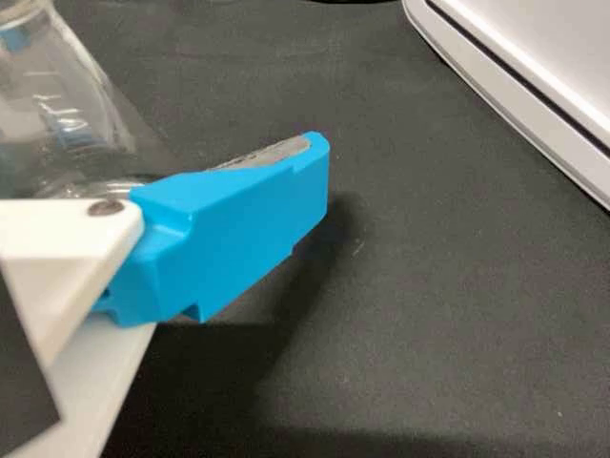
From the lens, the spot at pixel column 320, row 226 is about 7.7in away.
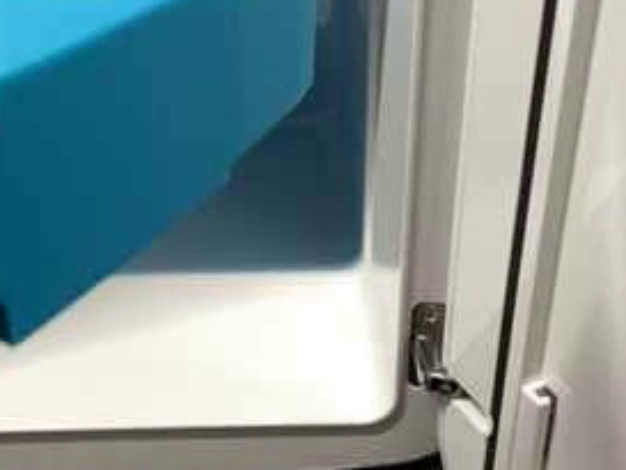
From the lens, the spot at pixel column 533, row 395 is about 11.3in away.
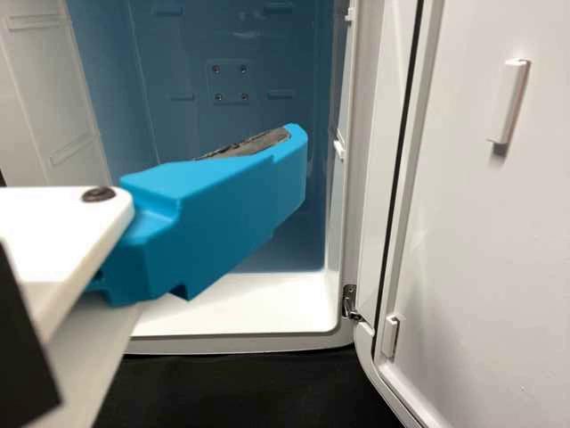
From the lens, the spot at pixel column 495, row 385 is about 8.2in away.
